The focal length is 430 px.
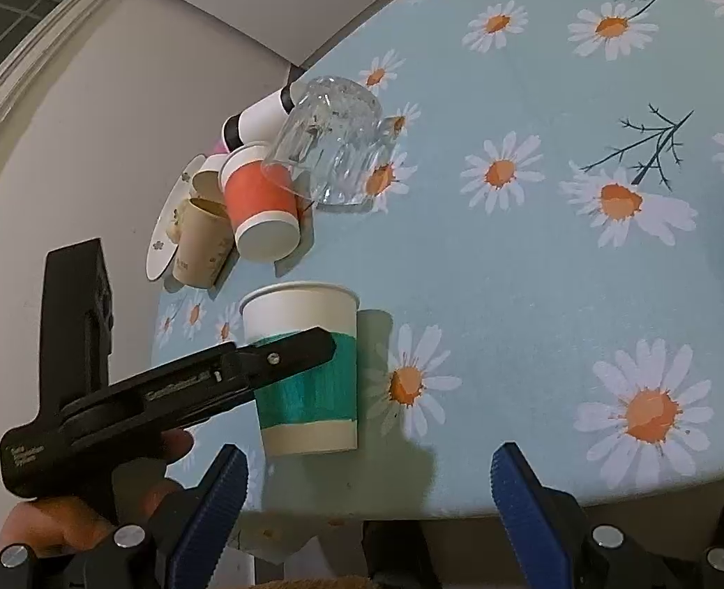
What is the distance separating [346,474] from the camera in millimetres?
244

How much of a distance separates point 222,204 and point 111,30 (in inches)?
46.01

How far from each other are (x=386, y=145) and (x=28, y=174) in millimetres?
897

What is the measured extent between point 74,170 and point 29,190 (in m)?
0.130

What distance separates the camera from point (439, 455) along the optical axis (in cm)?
20.4

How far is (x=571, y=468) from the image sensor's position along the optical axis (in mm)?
154

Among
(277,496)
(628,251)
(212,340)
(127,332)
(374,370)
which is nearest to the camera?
(628,251)

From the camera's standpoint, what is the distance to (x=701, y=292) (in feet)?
0.445

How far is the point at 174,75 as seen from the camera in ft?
3.787

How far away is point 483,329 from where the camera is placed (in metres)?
0.211

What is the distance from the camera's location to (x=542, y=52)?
236 millimetres

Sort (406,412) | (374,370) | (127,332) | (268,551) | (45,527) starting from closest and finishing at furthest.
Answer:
(45,527)
(406,412)
(374,370)
(268,551)
(127,332)

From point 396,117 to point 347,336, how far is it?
0.191 m

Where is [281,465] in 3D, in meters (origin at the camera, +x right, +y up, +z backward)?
(-0.060, -0.124, -0.291)

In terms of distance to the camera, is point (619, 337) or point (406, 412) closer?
point (619, 337)

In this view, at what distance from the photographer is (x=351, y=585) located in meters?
0.467

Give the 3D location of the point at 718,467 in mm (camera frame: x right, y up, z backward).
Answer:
(135, -60, -109)

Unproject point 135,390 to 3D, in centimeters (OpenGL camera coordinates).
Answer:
(-9.0, -3.6, -15.0)

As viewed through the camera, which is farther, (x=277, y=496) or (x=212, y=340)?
(x=212, y=340)

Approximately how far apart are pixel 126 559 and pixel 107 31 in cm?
151.3

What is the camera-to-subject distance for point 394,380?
24.2 cm

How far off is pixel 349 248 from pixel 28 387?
2.390ft

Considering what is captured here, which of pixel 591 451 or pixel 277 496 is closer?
pixel 591 451
